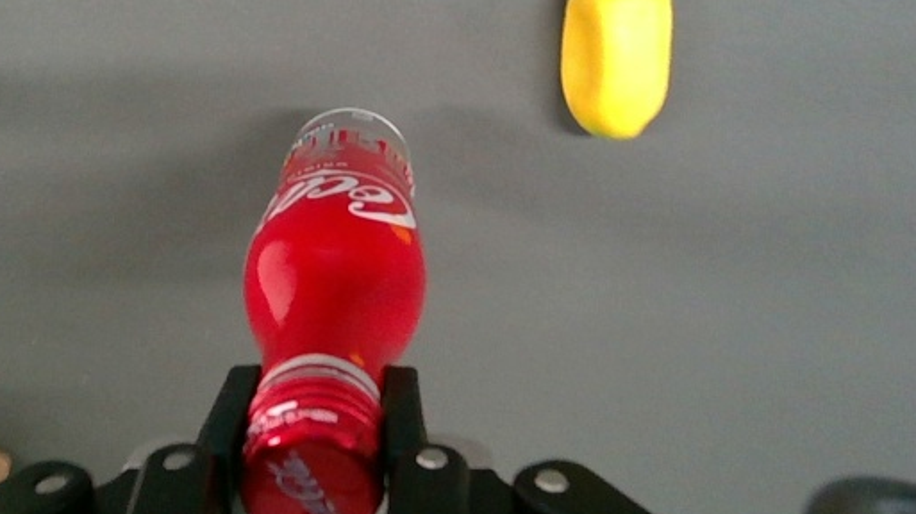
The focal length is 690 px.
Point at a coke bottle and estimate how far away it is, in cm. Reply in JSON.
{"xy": [334, 263], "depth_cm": 16.5}
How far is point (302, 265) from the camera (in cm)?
16.6
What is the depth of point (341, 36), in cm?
34.6
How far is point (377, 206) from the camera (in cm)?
18.5
